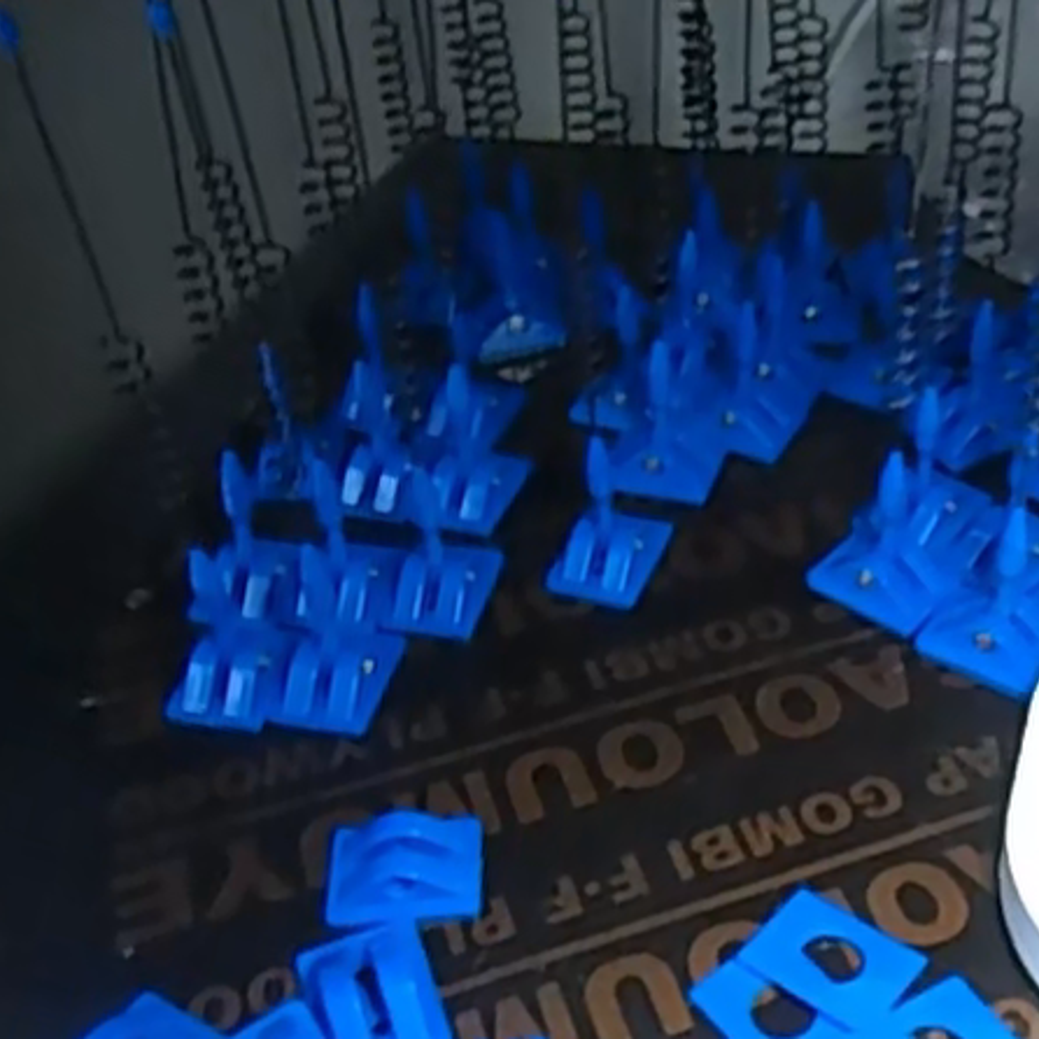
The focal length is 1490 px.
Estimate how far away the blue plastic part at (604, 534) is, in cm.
52.0
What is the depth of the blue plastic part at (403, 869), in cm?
43.4
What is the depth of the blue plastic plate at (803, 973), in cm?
40.3
